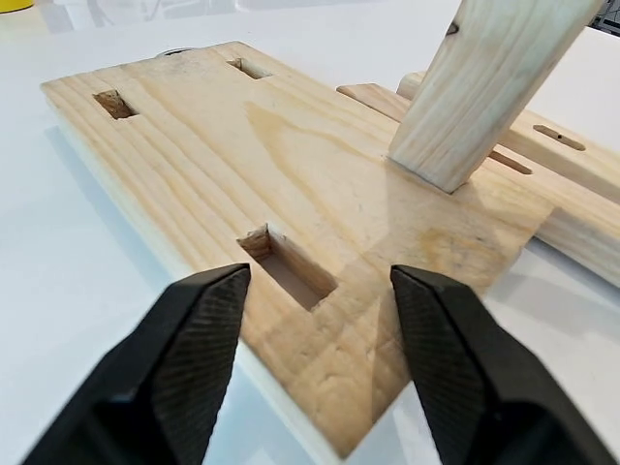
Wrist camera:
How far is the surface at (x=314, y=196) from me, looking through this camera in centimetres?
Around 13 centimetres
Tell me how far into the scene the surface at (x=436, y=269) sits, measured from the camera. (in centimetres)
Around 11 centimetres
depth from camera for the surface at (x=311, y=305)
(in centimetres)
Around 10 centimetres
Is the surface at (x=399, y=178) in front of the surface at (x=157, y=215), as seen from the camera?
No
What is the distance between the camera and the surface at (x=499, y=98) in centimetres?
Around 12 centimetres
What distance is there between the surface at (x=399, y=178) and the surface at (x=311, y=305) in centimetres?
Around 8 centimetres
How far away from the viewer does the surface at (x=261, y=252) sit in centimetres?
Around 12 centimetres
